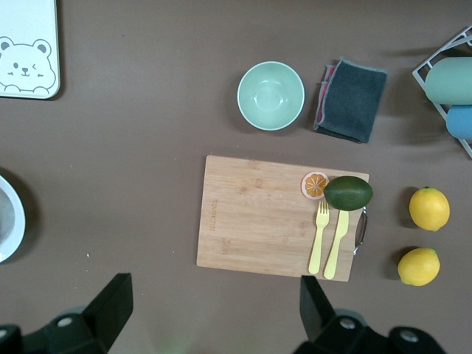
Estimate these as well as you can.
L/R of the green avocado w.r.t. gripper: right
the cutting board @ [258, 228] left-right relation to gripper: right
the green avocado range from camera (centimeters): 52
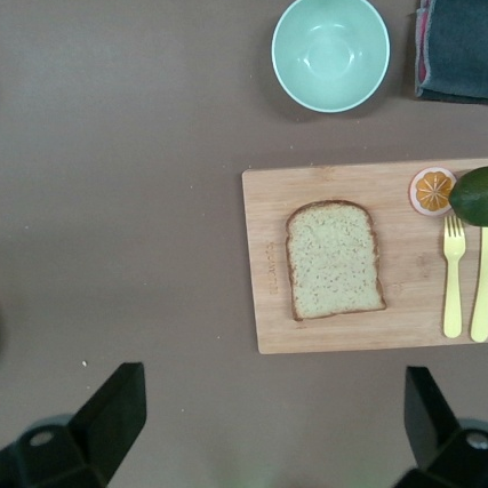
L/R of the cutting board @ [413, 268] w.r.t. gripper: right
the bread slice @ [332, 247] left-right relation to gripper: right
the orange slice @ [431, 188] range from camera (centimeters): 52
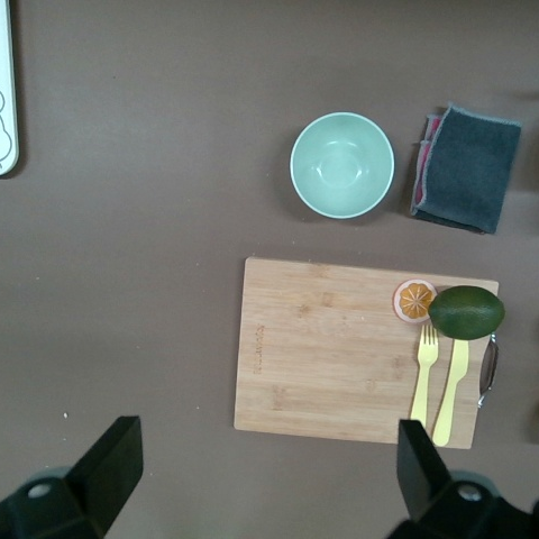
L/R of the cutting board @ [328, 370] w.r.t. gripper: right
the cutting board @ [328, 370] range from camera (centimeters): 58
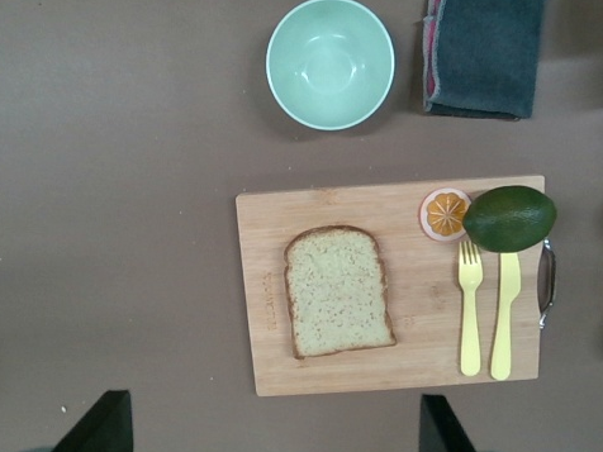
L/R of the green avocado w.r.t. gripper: right
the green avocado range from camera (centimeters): 47
